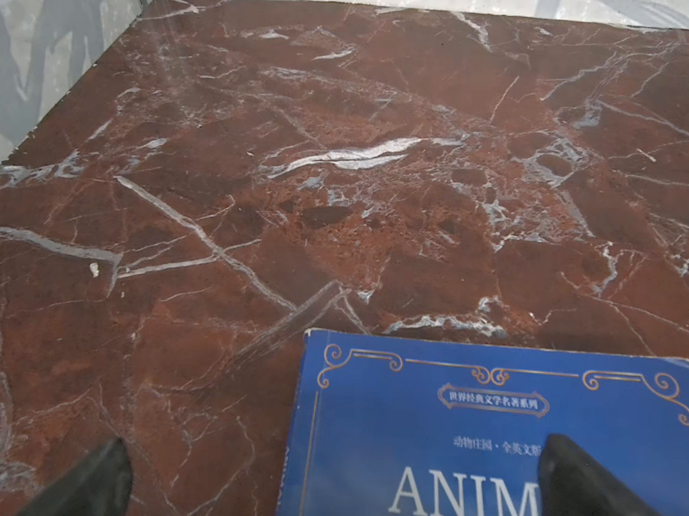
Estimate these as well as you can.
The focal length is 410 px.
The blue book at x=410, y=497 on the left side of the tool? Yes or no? no
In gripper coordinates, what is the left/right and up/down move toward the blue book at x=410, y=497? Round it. right 3 centimetres; down 5 centimetres
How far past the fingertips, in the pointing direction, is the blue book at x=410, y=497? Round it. about 2 centimetres
